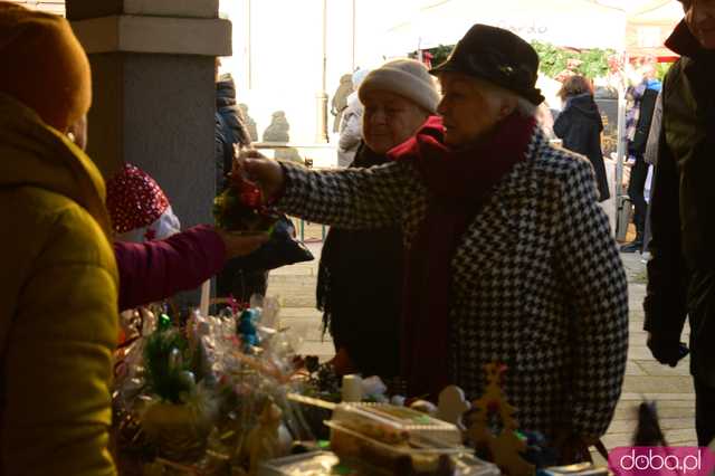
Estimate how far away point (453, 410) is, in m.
2.22
